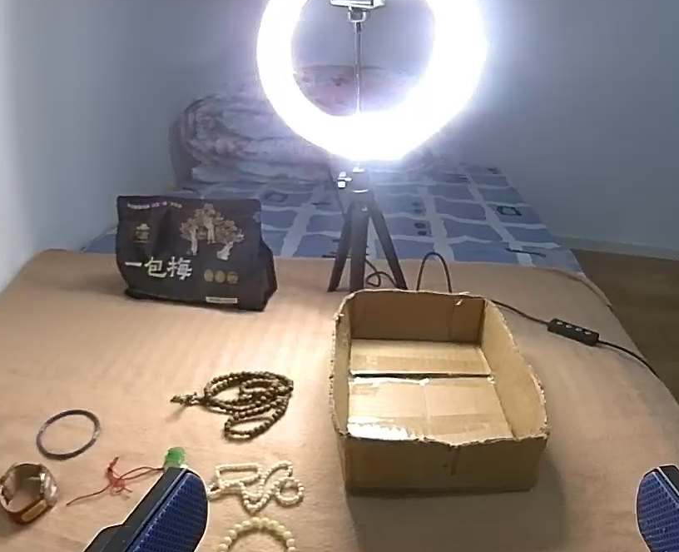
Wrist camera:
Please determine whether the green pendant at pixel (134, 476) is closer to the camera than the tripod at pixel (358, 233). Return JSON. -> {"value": true}
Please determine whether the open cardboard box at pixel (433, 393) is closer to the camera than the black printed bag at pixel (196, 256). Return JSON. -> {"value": true}
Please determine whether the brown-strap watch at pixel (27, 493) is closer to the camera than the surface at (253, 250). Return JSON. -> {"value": true}
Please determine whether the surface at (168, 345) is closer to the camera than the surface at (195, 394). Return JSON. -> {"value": false}
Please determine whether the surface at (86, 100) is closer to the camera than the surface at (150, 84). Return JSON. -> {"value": true}
